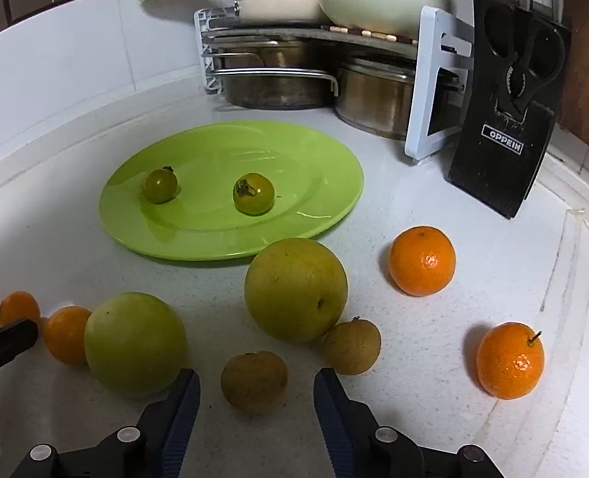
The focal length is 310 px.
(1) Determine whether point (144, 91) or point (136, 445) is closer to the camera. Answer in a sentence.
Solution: For point (144, 91) versus point (136, 445), closer to the camera is point (136, 445).
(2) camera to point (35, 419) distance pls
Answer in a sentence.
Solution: The scene depth at point (35, 419) is 4.0 inches.
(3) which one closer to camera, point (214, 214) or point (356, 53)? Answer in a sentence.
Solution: Out of point (214, 214) and point (356, 53), closest to the camera is point (214, 214).
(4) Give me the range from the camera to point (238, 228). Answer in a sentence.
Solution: Point (238, 228) is at a depth of 8.0 inches.
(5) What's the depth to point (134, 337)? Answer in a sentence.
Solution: The scene depth at point (134, 337) is 4.2 inches.
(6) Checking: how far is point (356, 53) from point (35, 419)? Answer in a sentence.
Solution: The vector from point (356, 53) to point (35, 419) has a length of 18.8 inches.
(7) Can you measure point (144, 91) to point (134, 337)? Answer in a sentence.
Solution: The distance of point (144, 91) from point (134, 337) is about 18.9 inches.
